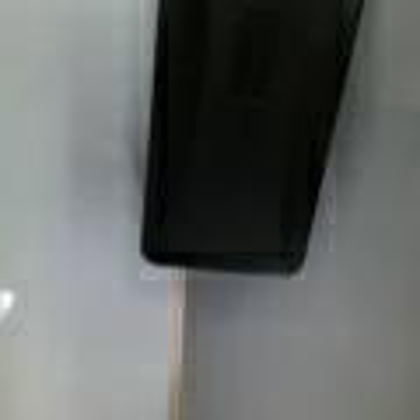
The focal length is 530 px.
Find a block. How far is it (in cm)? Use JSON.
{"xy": [250, 131], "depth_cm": 13.8}
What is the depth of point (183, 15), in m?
0.127
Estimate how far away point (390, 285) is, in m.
0.212
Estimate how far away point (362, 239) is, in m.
0.204
